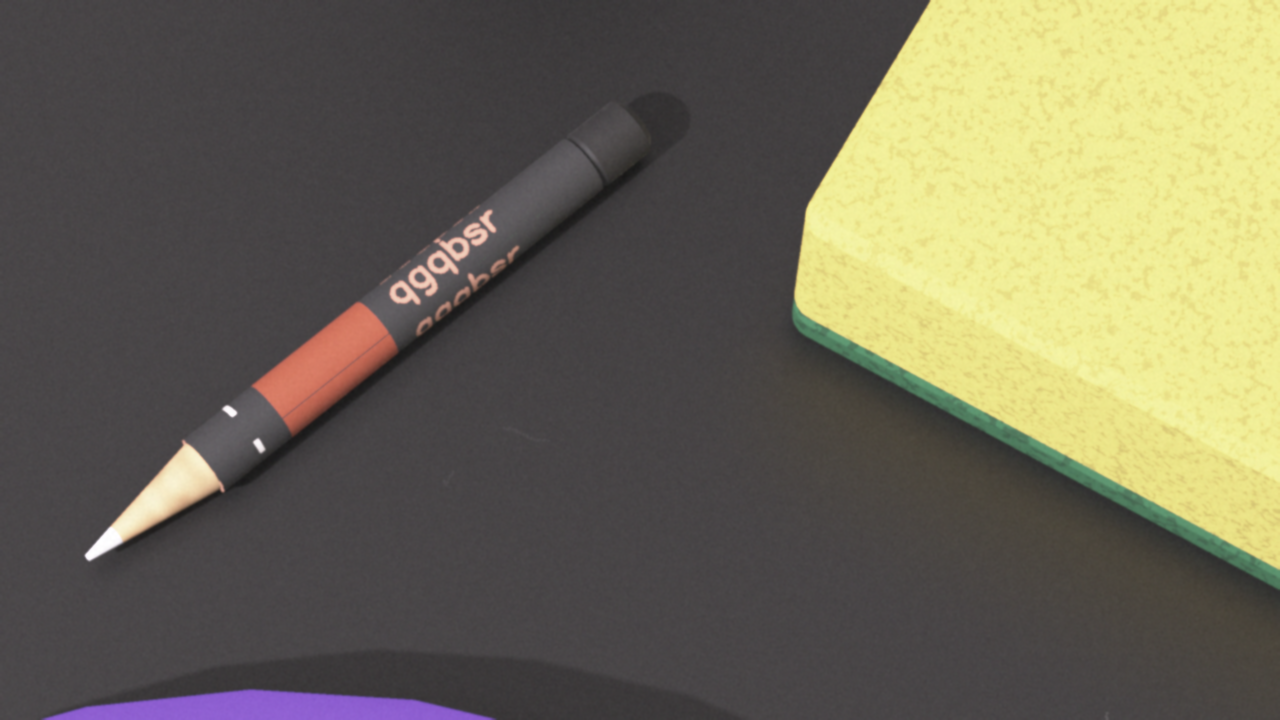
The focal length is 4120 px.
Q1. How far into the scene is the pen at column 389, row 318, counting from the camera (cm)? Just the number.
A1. 54.6

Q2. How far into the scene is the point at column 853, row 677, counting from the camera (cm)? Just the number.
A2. 53.9

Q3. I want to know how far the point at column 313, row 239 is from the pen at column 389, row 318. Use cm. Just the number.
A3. 2.0

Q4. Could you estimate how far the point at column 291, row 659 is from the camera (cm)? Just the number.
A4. 53.9

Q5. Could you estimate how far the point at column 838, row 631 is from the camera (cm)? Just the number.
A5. 54.1

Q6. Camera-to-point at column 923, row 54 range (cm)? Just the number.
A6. 52.8

